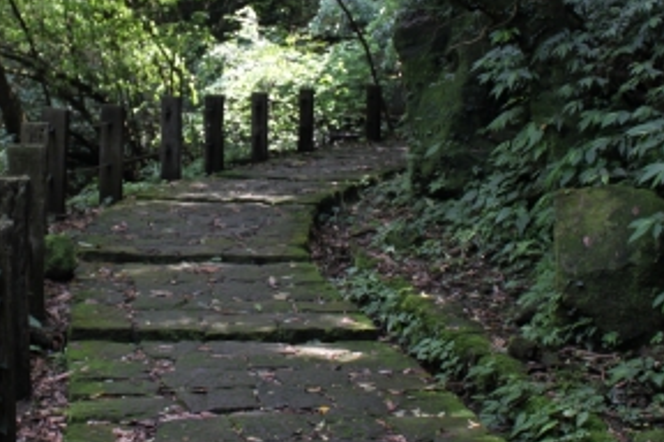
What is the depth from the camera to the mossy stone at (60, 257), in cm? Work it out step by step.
Edge pixels: (61, 233), (60, 282)
Real size across the view ≈ 32.3 cm
Size in the image = √((61 - 60)² + (282 - 233)²) = 49 px
Focal length ≈ 980 px
Depth = focal length · real size / size in the image = 980 · 32.3 / 49 = 646.0 cm
